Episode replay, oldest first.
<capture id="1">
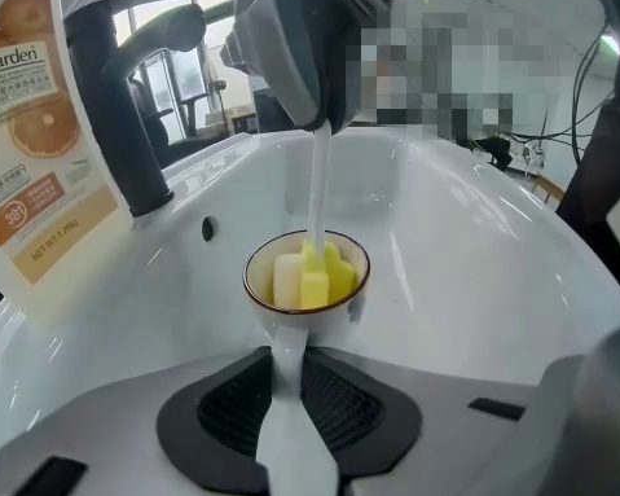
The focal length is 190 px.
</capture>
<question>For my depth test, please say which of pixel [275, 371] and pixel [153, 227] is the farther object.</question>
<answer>pixel [153, 227]</answer>
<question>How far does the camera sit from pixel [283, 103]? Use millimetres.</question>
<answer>91</answer>
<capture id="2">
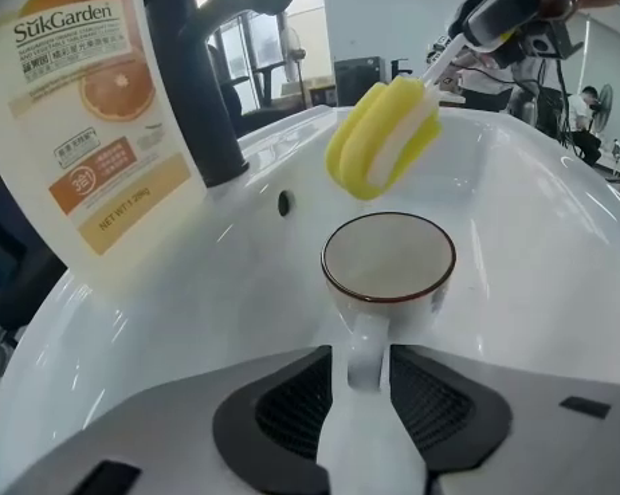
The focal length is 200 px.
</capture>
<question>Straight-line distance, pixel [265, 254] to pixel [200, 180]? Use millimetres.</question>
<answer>75</answer>
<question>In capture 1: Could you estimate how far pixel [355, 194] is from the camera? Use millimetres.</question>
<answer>357</answer>
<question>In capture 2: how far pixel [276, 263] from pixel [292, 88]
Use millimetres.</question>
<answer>3733</answer>
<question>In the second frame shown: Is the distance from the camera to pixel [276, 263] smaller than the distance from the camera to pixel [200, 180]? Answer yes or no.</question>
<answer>No.</answer>
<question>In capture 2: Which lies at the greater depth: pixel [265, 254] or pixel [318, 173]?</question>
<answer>pixel [318, 173]</answer>
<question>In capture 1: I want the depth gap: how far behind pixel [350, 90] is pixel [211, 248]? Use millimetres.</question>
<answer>65</answer>
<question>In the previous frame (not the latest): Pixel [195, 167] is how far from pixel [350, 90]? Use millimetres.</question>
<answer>205</answer>
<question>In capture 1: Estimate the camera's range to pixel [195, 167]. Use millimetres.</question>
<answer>212</answer>
